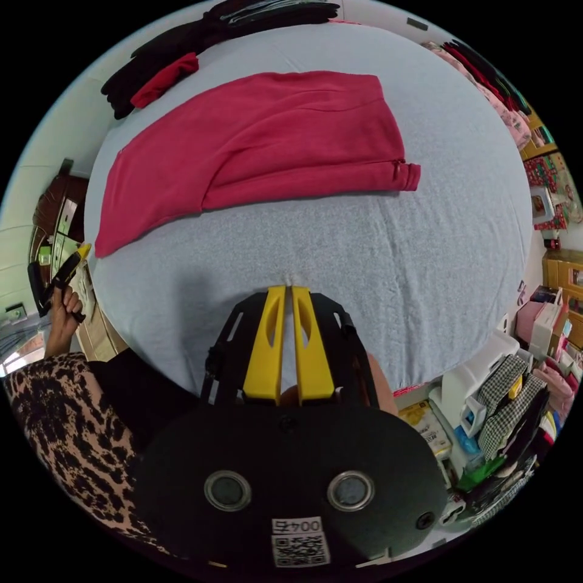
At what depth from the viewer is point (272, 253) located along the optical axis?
0.213 metres

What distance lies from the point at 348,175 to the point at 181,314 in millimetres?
317

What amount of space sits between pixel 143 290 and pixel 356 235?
38.6cm

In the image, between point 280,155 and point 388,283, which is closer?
point 280,155

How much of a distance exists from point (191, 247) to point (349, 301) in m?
0.243

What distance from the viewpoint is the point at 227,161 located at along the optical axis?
0.530 ft

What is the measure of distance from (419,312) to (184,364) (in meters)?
0.406

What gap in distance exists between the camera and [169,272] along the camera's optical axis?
24.5 cm

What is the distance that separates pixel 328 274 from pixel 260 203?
13.1cm

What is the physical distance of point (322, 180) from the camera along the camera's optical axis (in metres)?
0.165

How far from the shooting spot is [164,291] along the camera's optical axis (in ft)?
0.831

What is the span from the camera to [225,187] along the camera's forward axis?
0.607ft

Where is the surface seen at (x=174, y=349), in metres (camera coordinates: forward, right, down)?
(0.274, -0.221, 0.102)

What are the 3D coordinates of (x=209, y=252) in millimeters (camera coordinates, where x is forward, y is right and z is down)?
(227, -116, -65)

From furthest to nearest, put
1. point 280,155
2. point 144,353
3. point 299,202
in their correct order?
point 144,353 > point 299,202 > point 280,155

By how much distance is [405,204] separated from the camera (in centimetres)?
17.1

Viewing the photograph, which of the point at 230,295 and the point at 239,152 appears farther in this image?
the point at 230,295

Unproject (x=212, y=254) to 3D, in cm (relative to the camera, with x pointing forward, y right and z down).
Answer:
(22.7, -11.1, -6.1)

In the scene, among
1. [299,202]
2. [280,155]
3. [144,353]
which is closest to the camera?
[280,155]

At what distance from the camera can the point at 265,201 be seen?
0.660 feet

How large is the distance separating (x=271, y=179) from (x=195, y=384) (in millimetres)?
373

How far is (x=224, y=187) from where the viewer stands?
18.6 centimetres
